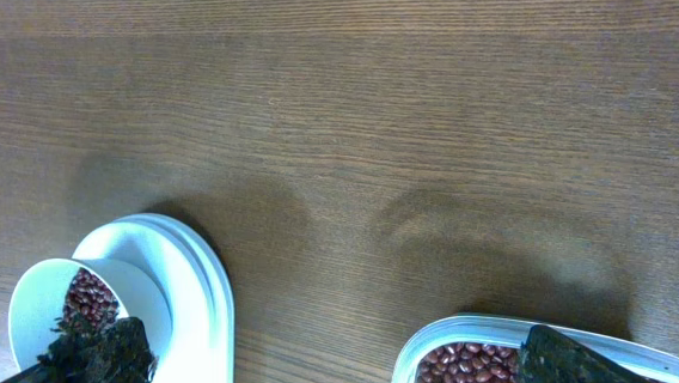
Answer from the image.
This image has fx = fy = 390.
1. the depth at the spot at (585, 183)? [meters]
0.241 m
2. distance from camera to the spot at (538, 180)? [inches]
9.8 in
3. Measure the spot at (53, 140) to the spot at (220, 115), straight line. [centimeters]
18.8 cm
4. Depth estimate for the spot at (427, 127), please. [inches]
10.5 in
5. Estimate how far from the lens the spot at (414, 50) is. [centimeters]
26.6 cm
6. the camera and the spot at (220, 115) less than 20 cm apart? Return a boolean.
false
